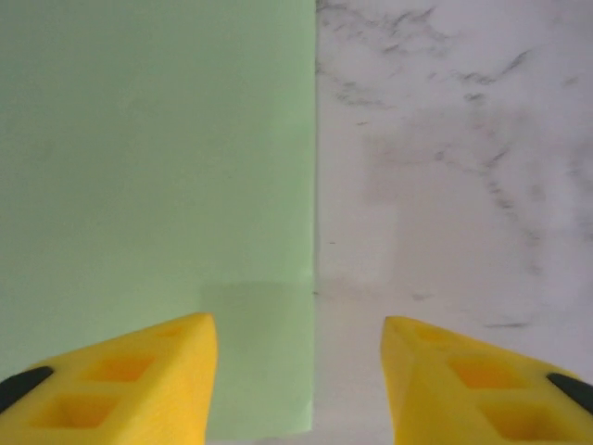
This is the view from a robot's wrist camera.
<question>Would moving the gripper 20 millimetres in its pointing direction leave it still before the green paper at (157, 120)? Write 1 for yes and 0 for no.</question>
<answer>1</answer>
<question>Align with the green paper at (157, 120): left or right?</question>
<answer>Left.</answer>
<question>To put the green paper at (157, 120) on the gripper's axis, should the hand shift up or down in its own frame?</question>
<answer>Up.</answer>
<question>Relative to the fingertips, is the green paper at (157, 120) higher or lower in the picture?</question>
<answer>Higher.</answer>
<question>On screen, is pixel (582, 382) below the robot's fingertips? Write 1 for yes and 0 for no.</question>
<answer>1.</answer>
